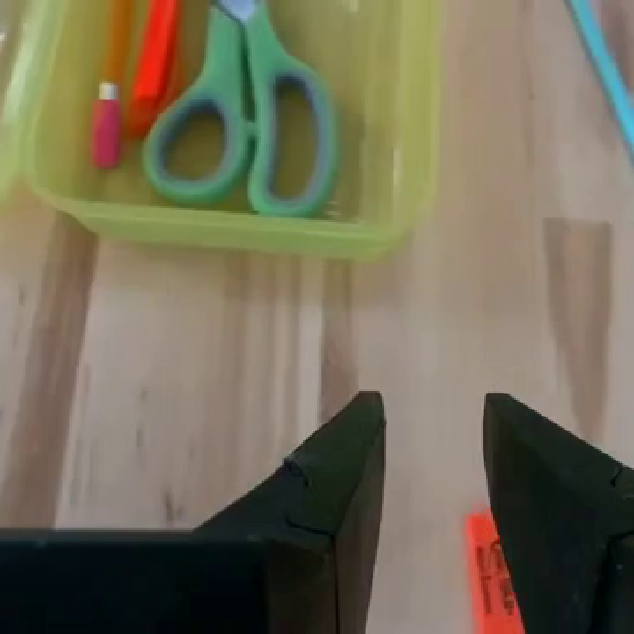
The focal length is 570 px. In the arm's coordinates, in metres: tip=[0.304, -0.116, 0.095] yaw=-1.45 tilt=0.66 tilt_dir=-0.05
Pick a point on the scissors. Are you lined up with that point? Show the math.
Scissors: at (240, 27)
Where the gripper would land, going straight down: (378, 461)
Gap right in the image ~ -0.066 m
Gap up in the image ~ 0.185 m
Image right, in the arm's axes = (cos(yaw), sin(yaw)) = (cos(-1.45), sin(-1.45)) = (0.121, -0.993)
Image up, in the arm's axes = (-sin(yaw), cos(yaw)) = (0.993, 0.121)
Move = gap right * image right + gap up * image up = -0.066 * (0.121, -0.993) + 0.185 * (0.993, 0.121) = (0.176, 0.088) m
New position = tip + move = (0.304, -0.116) + (0.176, 0.088) = (0.480, -0.028) m
Length of the move = sqrt(0.176**2 + 0.088**2) = 0.197 m
Lined up (within 0.02 m)? 0.197 >= 0.02, so no
